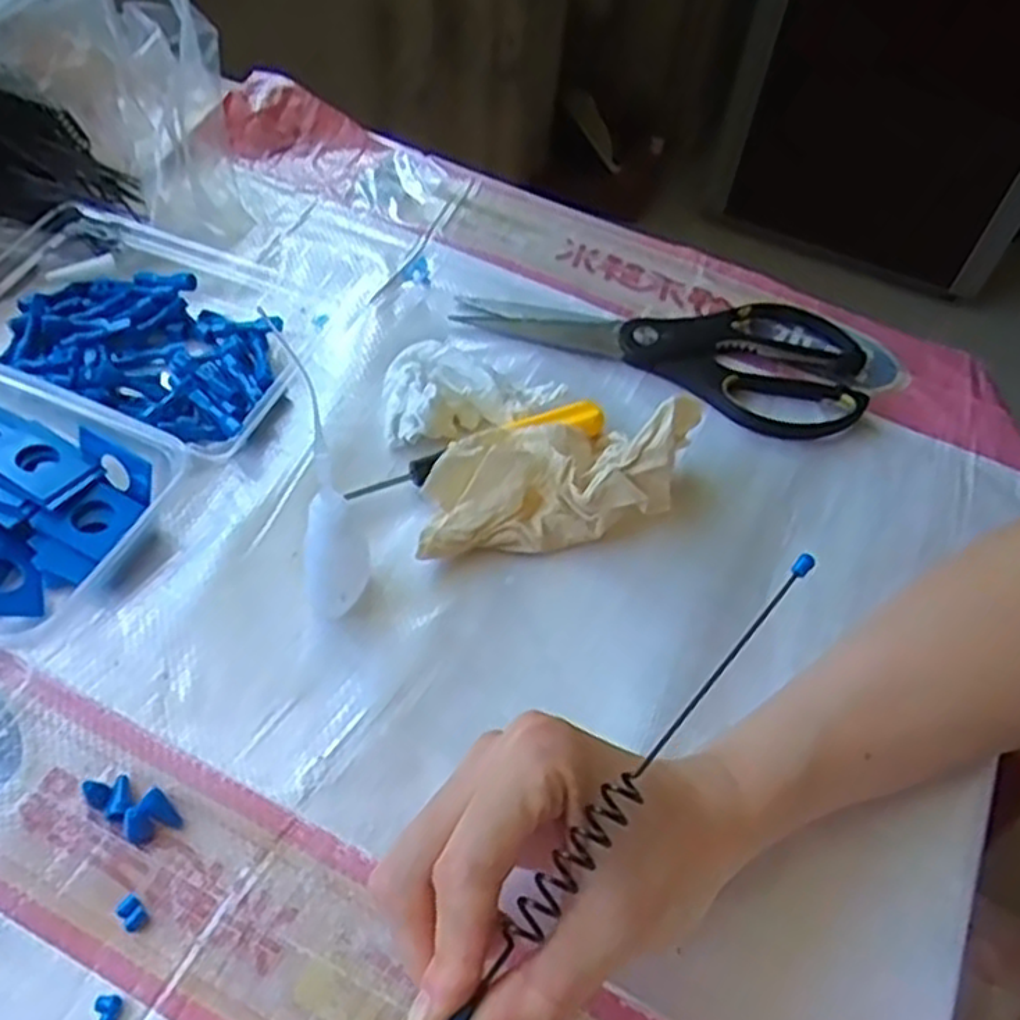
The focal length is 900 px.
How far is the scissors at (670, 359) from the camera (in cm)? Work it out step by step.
Edges: (461, 298), (829, 436)
Physical size across the view ≈ 22.0 cm
Apparent size = √((829 − 461)² + (436 − 298)²) = 393 px
Depth = focal length × physical size / apparent size = 900 × 22.0 / 393 = 50.4 cm
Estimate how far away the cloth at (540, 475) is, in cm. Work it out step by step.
Edges: (420, 492), (686, 445)
Physical size across the view ≈ 12.3 cm
Apparent size = √((686 − 420)² + (492 − 445)²) = 270 px
Depth = focal length × physical size / apparent size = 900 × 12.3 / 270 = 41.0 cm
